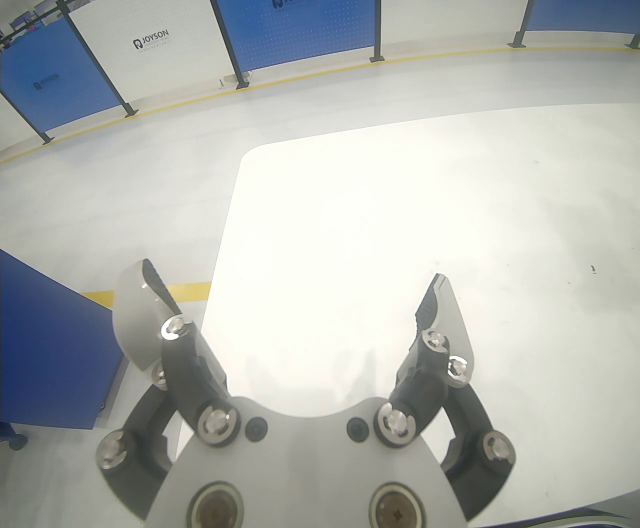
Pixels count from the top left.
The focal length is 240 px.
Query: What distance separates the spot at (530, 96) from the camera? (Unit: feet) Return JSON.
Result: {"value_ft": 5.2}
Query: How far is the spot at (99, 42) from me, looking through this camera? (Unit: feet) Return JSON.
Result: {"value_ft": 6.8}
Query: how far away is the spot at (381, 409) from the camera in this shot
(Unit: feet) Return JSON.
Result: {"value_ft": 0.2}
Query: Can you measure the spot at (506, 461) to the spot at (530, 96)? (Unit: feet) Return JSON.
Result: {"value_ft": 8.3}
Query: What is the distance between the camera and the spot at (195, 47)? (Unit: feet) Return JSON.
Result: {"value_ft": 7.2}
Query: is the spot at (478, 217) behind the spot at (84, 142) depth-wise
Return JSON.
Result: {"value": false}
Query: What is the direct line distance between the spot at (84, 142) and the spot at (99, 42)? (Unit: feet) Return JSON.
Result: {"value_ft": 3.5}
